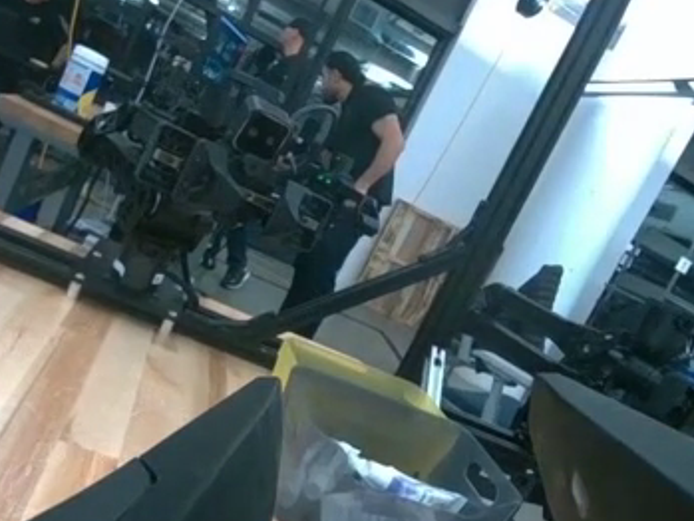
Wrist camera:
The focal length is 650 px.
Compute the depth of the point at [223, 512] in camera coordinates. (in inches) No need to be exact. The camera is 3 inches from the point at [223, 512].
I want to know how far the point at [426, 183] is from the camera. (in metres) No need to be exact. Its depth is about 4.59 metres.
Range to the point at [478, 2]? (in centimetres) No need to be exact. Estimated at 433 centimetres.
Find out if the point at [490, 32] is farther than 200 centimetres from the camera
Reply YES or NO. YES.
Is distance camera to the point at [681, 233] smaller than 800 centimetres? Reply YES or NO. YES.
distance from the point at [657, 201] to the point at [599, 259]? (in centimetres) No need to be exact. Best guess: 92 centimetres.
